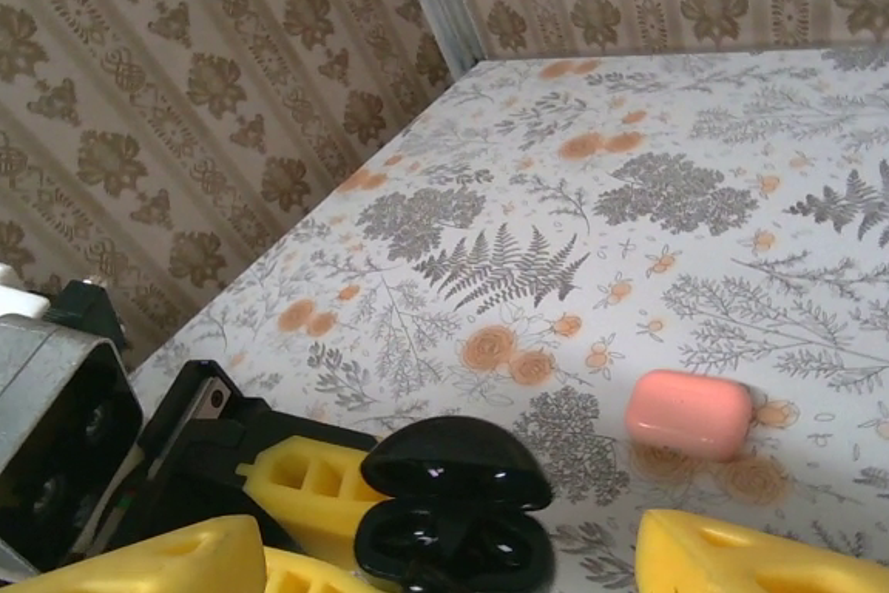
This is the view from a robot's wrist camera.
[request] What is the depth value of the lid at (449,457)?
[reply] Around 14.0 cm
[request] width of the small salmon-pink case?
[reply] Around 5.7 cm
[request] Measure the width of the lid at (449,457) from the image.
[reply] Around 2.0 cm
[request] How long is the lid at (449,457), measured along its longest visible side?
[reply] Around 4.1 cm
